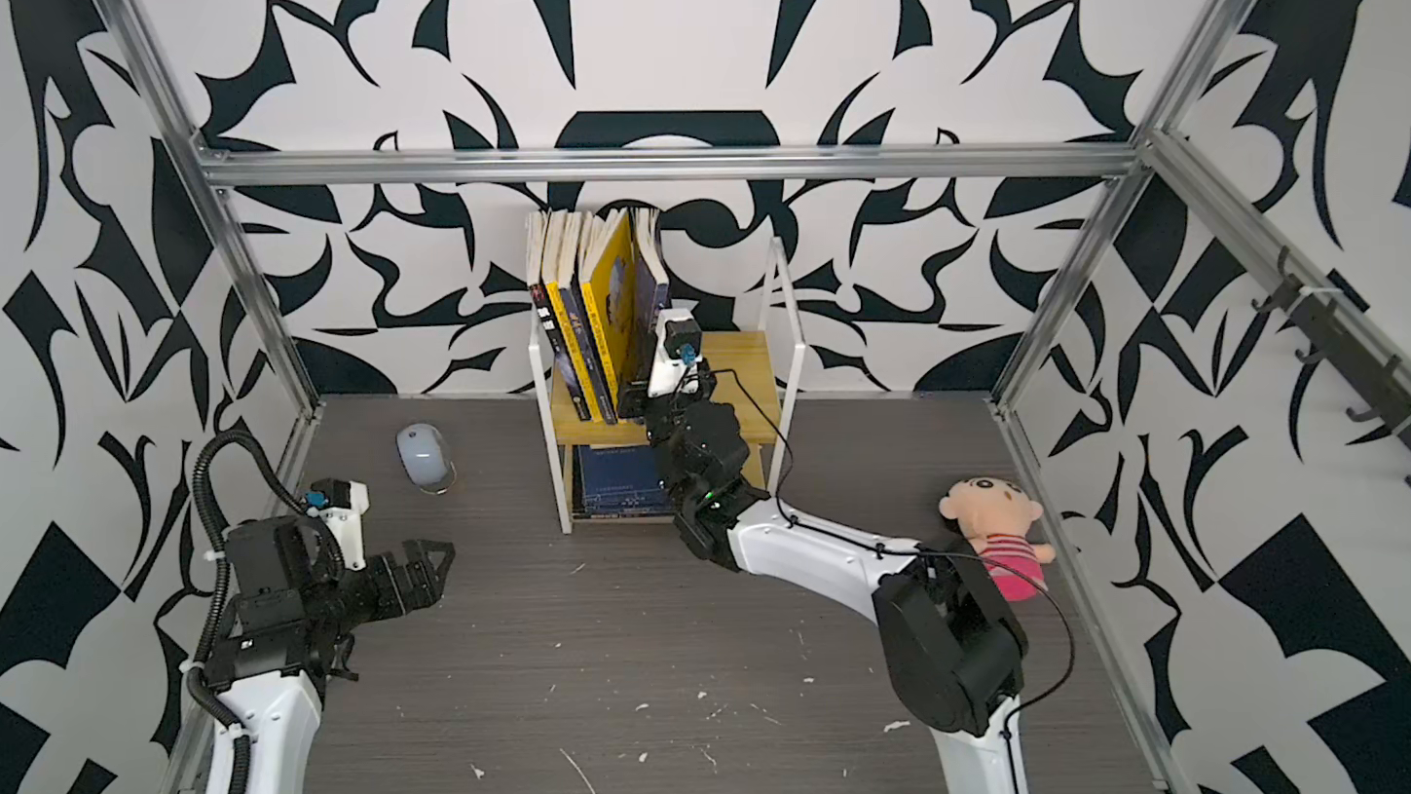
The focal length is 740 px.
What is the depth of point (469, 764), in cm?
86.1
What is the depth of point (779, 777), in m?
0.85
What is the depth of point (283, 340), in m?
1.17
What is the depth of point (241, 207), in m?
1.01
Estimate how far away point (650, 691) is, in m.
0.92
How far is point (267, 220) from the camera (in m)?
1.02
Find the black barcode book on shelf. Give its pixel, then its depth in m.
(543, 298), 0.783 m
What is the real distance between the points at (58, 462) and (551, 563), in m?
0.57
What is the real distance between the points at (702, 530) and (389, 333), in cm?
70.2
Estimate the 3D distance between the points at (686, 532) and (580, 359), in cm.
24.6
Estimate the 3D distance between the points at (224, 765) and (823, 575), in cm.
46.4
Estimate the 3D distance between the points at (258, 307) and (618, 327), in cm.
59.2
